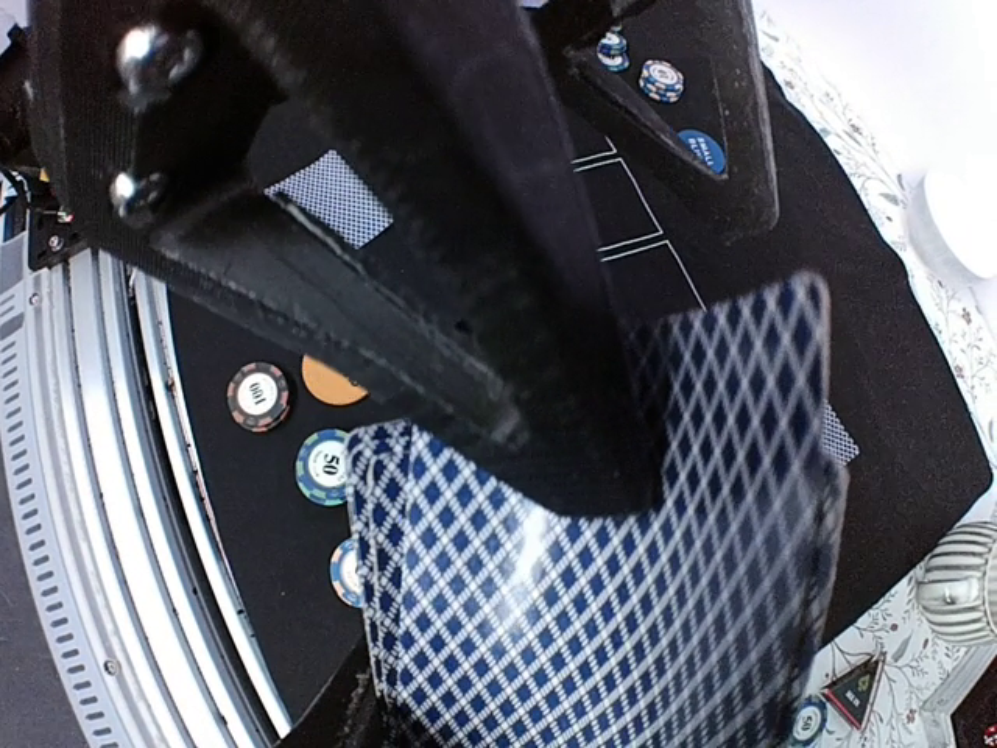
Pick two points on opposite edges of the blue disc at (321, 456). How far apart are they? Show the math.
Actual span ~ 4.2 cm
Endpoints: (321, 430), (321, 505)
Span in the image = 505 - 430 = 75 px
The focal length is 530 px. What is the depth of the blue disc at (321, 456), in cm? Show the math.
Depth = focal length * actual span / span in the image = 530 * 4.2 / 75 = 29.7 cm
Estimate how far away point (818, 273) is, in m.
0.381
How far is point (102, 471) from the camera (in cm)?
27.3
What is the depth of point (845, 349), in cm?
36.3
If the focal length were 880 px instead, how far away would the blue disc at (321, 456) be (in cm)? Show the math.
Depth = focal length * actual span / span in the image = 880 * 4.2 / 75 = 49.3 cm
